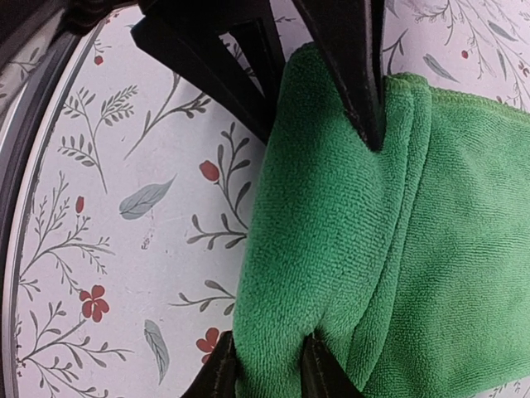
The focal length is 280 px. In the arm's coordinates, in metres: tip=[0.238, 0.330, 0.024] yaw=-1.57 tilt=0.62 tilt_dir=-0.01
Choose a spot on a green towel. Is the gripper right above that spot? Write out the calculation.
Green towel: pixel (392, 252)
Where the gripper would land: (269, 341)
Gap right in the image ≈ 0.047 m
Gap up in the image ≈ 0.030 m
Image right, in the arm's axes = (cos(yaw), sin(yaw)) = (cos(-1.57), sin(-1.57)) = (0.001, -1.000)
Image up, in the arm's axes = (-sin(yaw), cos(yaw)) = (1.000, 0.001)
Move = gap right × image right + gap up × image up = 0.047 × (0.001, -1.000) + 0.030 × (1.000, 0.001) = (0.030, -0.047) m
New position = tip + move = (0.238, 0.330) + (0.030, -0.047) = (0.268, 0.283) m
Length of the move = √(0.030² + (-0.047)²) = 0.056 m
Lined up (within 0.02 m)? 0.056 ≥ 0.02, so no
